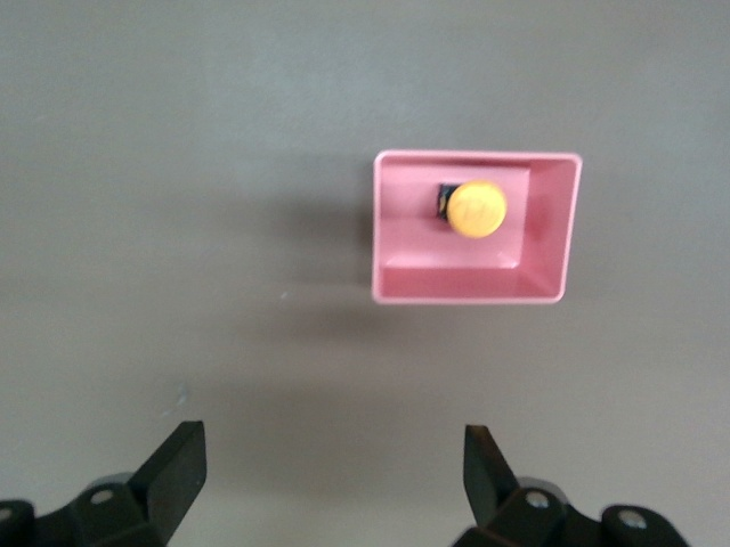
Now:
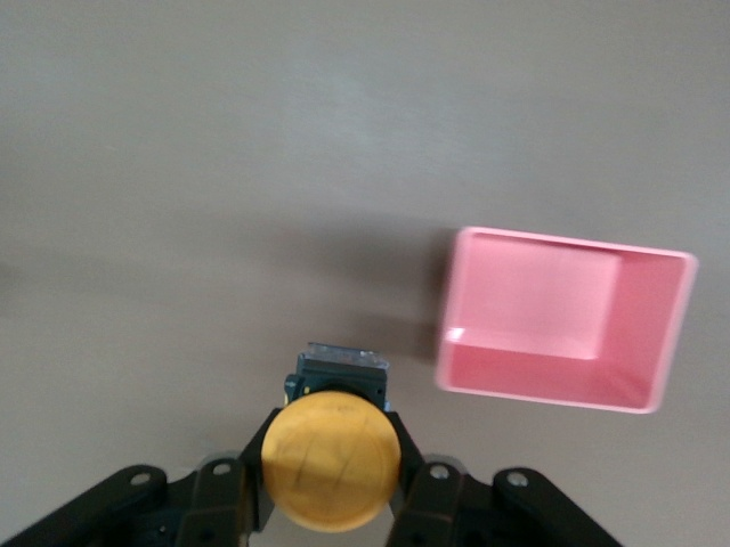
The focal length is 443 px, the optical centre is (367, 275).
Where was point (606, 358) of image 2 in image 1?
[524, 262]
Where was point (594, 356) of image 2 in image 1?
[515, 262]
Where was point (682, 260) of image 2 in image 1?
[574, 162]
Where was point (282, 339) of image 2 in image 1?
[232, 285]
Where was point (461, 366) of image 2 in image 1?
[395, 284]
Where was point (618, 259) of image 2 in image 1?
[526, 171]
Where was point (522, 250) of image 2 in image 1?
[440, 173]
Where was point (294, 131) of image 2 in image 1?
[212, 85]
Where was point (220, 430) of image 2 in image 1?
[189, 377]
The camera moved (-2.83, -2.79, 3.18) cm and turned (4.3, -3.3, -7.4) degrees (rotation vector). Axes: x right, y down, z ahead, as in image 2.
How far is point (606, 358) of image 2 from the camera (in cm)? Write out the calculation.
Same point in image 1: (524, 262)
Lens distortion: small
Corrected for the turn = (524, 262) rotated by (-4.3, 3.3, 7.4) degrees = (552, 318)
Shift in x = 552 - 606 = -54 px
Pixels from centre = 552 - 367 = 185 px
Depth = (focal length × move right - pixels from centre × move ahead) / shift = (443 × (-2.83) - 185 × 3.18) / (-54) = (-1253.69 - 588.3) / (-54) = -1841.99 / (-54) = 34.1 cm
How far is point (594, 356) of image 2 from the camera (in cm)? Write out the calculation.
Same point in image 1: (515, 262)
Lens distortion: small
Corrected for the turn = (515, 262) rotated by (-4.3, 3.3, 7.4) degrees = (543, 317)
Shift in x = 543 - 594 = -51 px
Pixels from centre = 543 - 367 = 176 px
Depth = (focal length × move right - pixels from centre × move ahead) / shift = (443 × (-2.83) - 176 × 3.18) / (-51) = (-1253.69 - 559.68) / (-51) = -1813.37 / (-51) = 35.6 cm
